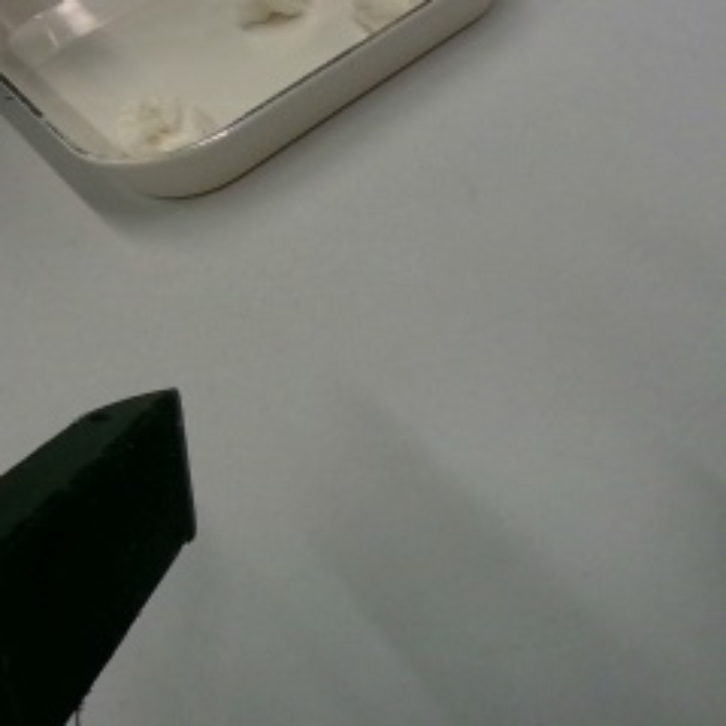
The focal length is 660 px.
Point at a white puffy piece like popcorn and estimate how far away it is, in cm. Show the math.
Location: (164, 125)
Edge pixels: (118, 138), (201, 110)
Size in pixels = √((201 - 118)² + (138 - 110)²) = 88 px
Physical size ≈ 2.3 cm
Distance = focal length × physical size / size in pixels = 660 × 2.3 / 88 = 17.2 cm
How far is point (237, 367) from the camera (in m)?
0.142
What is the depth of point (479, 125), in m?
0.178
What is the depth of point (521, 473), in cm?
12.1
